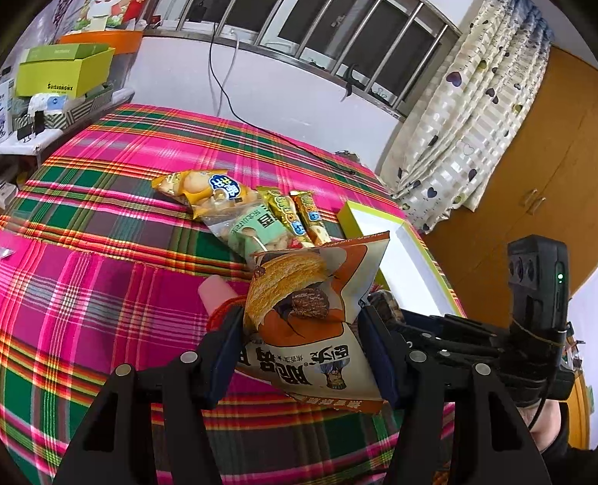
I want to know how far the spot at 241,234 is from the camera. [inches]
7.8 in
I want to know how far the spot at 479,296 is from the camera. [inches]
31.4 in
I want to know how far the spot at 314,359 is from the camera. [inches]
3.6 in
